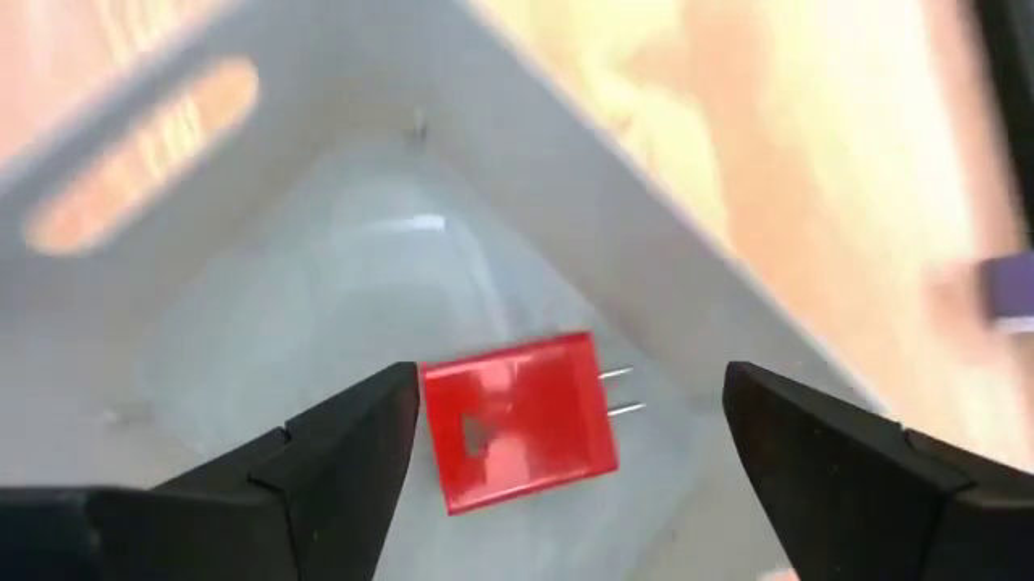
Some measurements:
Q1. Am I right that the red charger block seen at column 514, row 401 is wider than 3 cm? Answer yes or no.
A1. Yes

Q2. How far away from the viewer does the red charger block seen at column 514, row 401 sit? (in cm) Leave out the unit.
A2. 15.8

